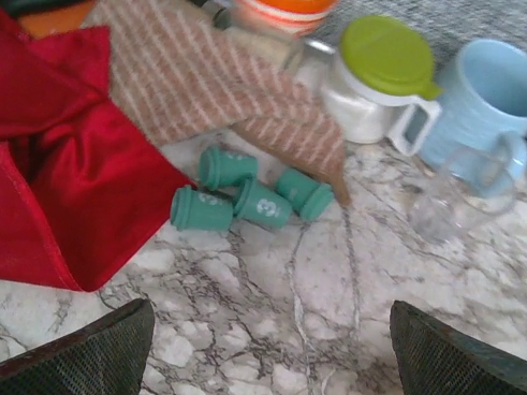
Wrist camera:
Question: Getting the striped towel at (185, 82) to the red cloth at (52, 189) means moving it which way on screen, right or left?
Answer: Left

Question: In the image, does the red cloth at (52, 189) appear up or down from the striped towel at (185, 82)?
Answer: Down

